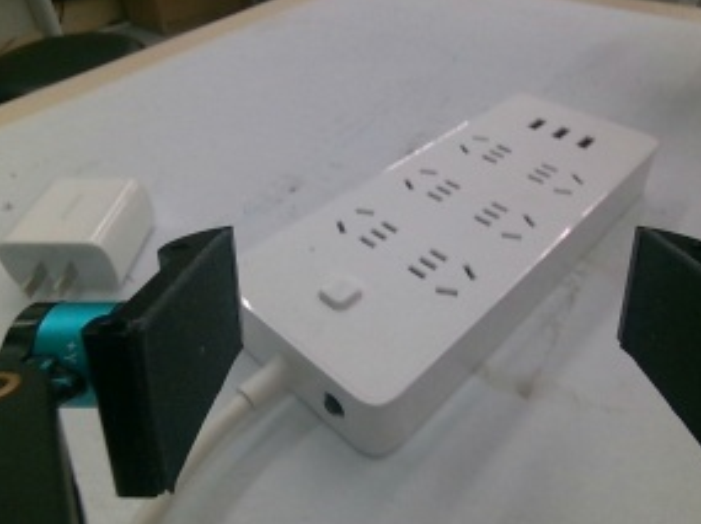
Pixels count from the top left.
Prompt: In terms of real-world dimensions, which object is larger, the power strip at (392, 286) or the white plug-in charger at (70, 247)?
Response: power strip

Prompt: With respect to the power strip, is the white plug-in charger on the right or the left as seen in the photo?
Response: left

